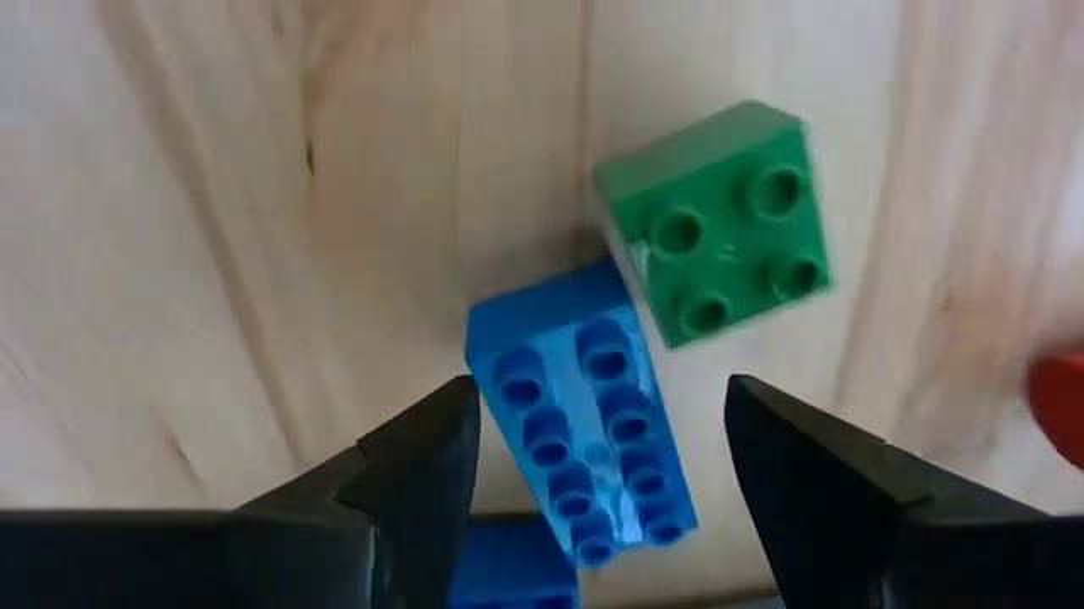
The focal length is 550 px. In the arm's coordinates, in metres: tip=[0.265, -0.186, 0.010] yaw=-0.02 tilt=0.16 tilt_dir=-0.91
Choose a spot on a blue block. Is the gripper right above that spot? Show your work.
Blue block: at (583, 430)
Spot straight below the gripper: (603, 400)
Gap right in the image ≈ -0.004 m
Gap up in the image ≈ -0.004 m
Image right, in the arm's axes = (cos(yaw), sin(yaw)) = (cos(-0.02), sin(-0.02)) = (1.000, -0.020)
Image up, in the arm's axes = (-sin(yaw), cos(yaw)) = (0.020, 1.000)
Move = gap right × image right + gap up × image up = -0.004 × (1.000, -0.020) + (-0.004) × (0.020, 1.000) = (-0.004, -0.004) m
Target = tip + move = (0.265, -0.186) + (-0.004, -0.004) = (0.261, -0.190) m
Distance to move = √((-0.004)² + (-0.004)²) = 0.006 m
Lined up (within 0.02 m)? 0.006 < 0.02, so yes
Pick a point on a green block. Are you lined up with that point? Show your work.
Green block: at (720, 220)
Spot straight below the gripper: (603, 400)
Gap right in the image ≈ 0.015 m
Gap up in the image ≈ 0.039 m
Image right, in the arm's axes = (cos(yaw), sin(yaw)) = (cos(-0.02), sin(-0.02)) = (1.000, -0.020)
Image up, in the arm's axes = (-sin(yaw), cos(yaw)) = (0.020, 1.000)
Move = gap right × image right + gap up × image up = 0.015 × (1.000, -0.020) + 0.039 × (0.020, 1.000) = (0.016, 0.039) m
Target = tip + move = (0.265, -0.186) + (0.016, 0.039) = (0.281, -0.147) m
Distance to move = √(0.016² + 0.039²) = 0.042 m
Lined up (within 0.02 m)? 0.042 ≥ 0.02, so no
